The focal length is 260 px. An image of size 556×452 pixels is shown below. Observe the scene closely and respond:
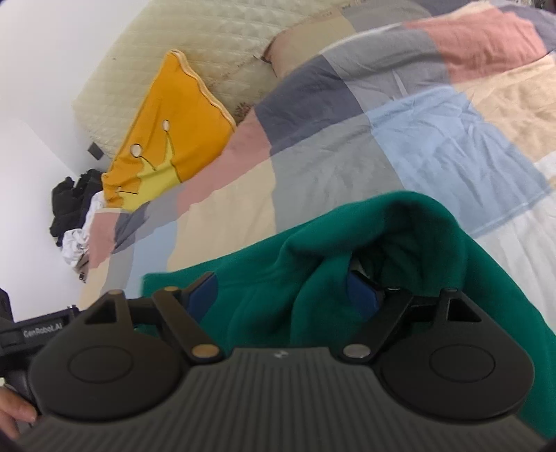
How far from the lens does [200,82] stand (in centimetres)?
66.4

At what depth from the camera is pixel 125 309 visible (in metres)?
0.070

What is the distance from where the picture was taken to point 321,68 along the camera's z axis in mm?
418

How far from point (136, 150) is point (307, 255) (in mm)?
828

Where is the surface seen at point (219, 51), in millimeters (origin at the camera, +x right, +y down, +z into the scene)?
(-193, -504, 658)

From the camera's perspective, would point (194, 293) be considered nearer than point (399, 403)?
No

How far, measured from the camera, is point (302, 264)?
0.560 feet

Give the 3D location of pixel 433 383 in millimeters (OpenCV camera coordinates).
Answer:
(33, 36, 40)

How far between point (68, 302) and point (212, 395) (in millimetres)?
1477

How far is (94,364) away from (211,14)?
850mm

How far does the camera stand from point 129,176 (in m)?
0.786

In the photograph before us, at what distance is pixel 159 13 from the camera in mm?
562

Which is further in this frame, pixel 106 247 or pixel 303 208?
pixel 106 247

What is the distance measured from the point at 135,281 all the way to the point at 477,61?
82.3cm

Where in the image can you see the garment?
(399, 236)

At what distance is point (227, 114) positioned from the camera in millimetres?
690

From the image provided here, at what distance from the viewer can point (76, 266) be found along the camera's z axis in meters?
0.987
